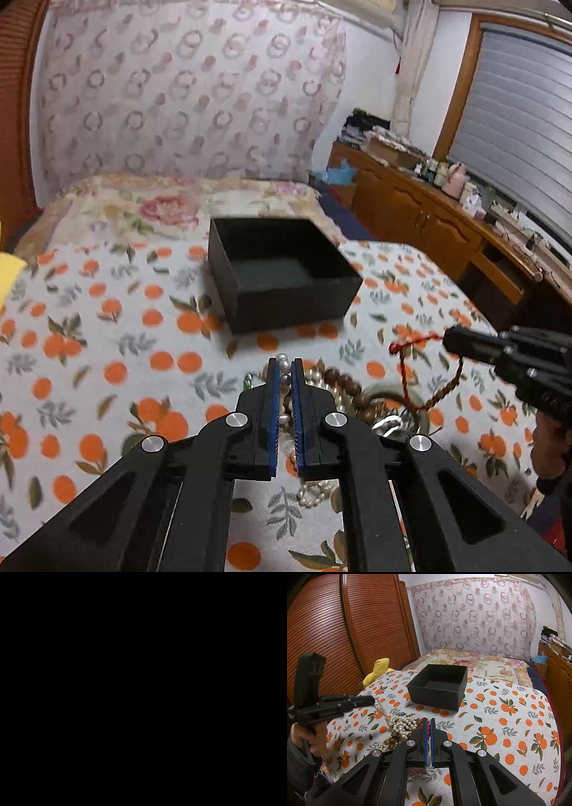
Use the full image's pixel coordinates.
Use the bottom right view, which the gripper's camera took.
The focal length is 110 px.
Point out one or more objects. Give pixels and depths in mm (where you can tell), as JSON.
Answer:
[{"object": "slatted wooden wardrobe", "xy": [340, 627]}, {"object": "flowered bed", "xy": [483, 663], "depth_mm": 1035}]

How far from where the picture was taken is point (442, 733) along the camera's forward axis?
0.097 metres

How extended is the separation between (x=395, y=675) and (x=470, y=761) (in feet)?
1.502

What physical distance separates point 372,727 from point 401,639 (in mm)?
1154

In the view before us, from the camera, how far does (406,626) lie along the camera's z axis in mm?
1134

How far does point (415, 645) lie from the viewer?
165.7 cm

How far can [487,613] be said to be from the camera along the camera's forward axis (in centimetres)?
127.3

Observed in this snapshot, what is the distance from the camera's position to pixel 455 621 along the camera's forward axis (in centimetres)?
164.0

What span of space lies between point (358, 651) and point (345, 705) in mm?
826

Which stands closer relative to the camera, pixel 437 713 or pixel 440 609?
pixel 437 713

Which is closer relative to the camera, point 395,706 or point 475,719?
point 475,719

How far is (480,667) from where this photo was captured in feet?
3.247

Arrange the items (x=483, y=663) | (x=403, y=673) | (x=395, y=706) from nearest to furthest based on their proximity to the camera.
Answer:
(x=395, y=706)
(x=403, y=673)
(x=483, y=663)

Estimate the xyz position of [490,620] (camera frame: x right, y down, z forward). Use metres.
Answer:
(1.044, -1.258, 1.336)

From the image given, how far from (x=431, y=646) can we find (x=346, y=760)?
7.676 feet

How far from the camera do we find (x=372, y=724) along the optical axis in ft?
0.843

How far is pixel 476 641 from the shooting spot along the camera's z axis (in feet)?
5.557

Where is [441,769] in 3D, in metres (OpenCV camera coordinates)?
(0.020, 0.125, 0.152)
